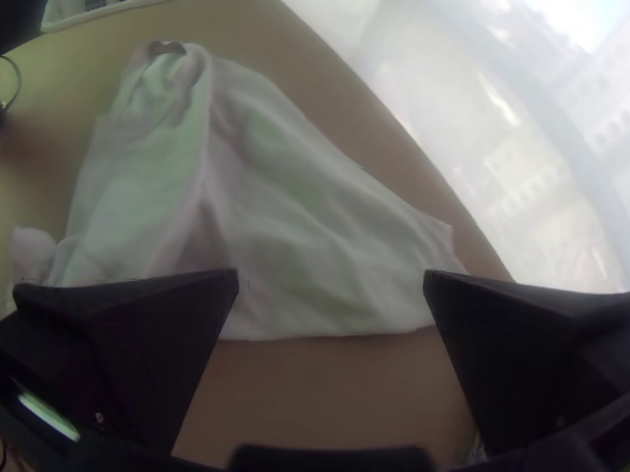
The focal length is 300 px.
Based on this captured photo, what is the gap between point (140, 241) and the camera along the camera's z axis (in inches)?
9.22

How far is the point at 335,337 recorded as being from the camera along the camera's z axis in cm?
31.7

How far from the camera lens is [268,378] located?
27.8 centimetres

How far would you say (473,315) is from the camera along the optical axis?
0.238 feet

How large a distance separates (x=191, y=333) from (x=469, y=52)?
0.698 metres

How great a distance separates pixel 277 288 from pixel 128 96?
32.8 centimetres

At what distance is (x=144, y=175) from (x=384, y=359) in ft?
1.117

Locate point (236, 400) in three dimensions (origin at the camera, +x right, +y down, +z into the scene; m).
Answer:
(-0.078, 0.164, 0.258)

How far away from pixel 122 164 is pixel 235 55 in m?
0.285

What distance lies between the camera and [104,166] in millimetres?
290

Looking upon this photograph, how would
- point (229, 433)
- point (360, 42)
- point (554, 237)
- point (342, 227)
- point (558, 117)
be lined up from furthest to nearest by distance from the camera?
point (360, 42) → point (554, 237) → point (558, 117) → point (342, 227) → point (229, 433)

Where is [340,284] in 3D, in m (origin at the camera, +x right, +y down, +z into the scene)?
(0.027, 0.052, 0.318)

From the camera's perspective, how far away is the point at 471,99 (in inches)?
21.74

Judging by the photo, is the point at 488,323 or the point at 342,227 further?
the point at 342,227

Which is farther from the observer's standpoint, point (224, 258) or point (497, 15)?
point (497, 15)

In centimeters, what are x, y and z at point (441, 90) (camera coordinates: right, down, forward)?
(29.7, -33.8, 60.2)

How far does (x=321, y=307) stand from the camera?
0.323 meters

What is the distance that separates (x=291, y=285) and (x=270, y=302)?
0.096 feet

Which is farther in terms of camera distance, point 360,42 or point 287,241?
point 360,42

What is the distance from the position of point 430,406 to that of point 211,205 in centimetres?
34.8

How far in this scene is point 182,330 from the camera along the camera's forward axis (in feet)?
0.243

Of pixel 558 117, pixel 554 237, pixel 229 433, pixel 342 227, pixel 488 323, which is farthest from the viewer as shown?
pixel 554 237

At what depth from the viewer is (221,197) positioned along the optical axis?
313 mm
